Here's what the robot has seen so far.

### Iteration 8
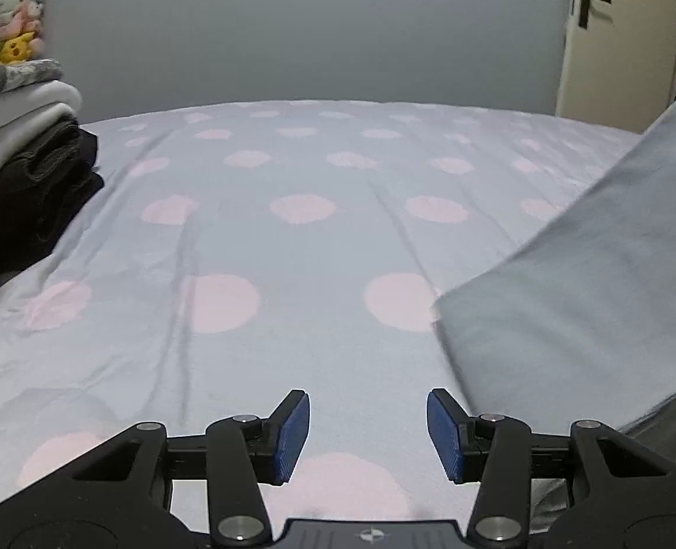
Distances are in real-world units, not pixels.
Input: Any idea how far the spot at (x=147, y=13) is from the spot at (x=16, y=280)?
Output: 1.63 m
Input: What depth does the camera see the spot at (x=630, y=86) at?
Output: 1.68 m
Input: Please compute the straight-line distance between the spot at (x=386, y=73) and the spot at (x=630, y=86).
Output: 1.23 m

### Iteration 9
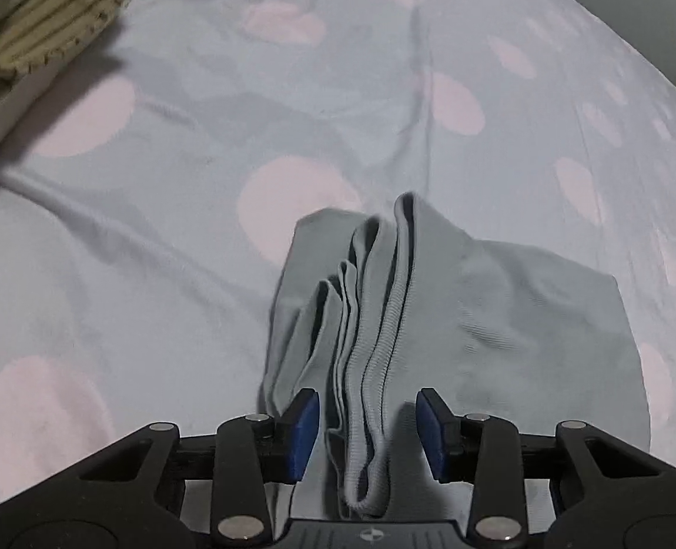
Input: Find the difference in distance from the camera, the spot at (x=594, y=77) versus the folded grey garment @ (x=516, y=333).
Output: 0.33 m
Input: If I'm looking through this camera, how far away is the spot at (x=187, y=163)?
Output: 0.22 m
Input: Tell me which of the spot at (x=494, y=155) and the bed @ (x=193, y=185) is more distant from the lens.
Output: The spot at (x=494, y=155)
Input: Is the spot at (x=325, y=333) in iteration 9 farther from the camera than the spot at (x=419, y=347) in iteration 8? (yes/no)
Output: No
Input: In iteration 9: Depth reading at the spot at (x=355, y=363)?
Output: 0.16 m
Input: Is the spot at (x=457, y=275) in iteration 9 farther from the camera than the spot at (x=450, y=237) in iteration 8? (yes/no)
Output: No
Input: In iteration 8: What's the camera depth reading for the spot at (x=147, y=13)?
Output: 1.45 m
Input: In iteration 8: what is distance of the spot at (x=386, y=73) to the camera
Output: 1.68 m
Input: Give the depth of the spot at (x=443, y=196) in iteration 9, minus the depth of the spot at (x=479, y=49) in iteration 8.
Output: -1.37 m
